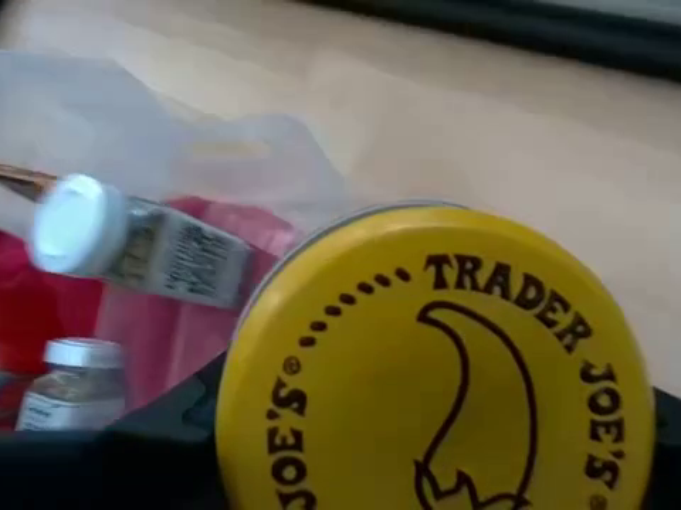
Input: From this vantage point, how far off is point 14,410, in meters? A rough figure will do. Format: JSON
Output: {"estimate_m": 0.32}
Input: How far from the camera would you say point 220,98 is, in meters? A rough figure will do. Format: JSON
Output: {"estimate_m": 0.36}
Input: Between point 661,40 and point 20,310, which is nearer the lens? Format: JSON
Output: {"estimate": "point 661,40"}
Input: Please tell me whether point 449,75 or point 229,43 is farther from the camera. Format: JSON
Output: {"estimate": "point 229,43"}
